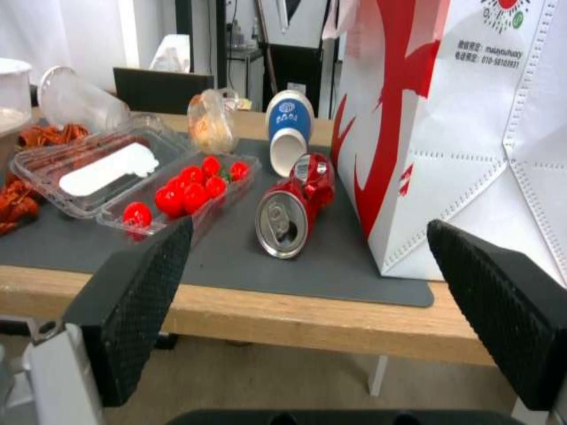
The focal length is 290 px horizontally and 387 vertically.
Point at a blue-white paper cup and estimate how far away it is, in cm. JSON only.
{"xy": [288, 133], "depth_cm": 44.2}
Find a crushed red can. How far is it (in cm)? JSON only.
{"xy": [293, 203], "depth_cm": 28.1}
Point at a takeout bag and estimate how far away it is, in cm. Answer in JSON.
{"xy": [467, 118], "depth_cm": 23.0}
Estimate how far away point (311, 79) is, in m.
2.68
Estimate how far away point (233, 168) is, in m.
0.41
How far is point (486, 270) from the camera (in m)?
0.09
